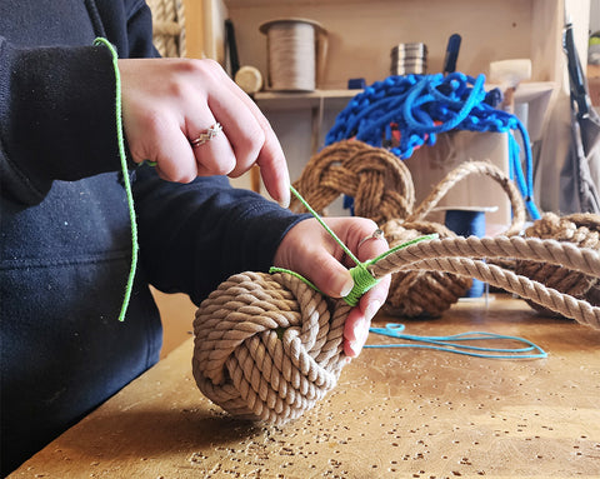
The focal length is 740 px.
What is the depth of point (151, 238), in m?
0.774
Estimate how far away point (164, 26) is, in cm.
122.4
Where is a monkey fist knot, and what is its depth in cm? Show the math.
Location: (268, 347)
Endpoints: (193, 362), (343, 330)
Span in pixels = √((343 − 193)² + (362 − 330)²) = 153 px
Real span ≈ 12.0 cm
Depth = focal length × real span ÷ span in pixels = 740 × 12.0 ÷ 153 = 58.0 cm
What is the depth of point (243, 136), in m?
0.554
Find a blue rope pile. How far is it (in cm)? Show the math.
Location: (433, 118)
Endpoints: (350, 100), (528, 140)
Span in pixels = √((528 − 350)² + (140 − 100)²) = 182 px
Real span ≈ 28.0 cm
Depth = focal length × real span ÷ span in pixels = 740 × 28.0 ÷ 182 = 113.8 cm
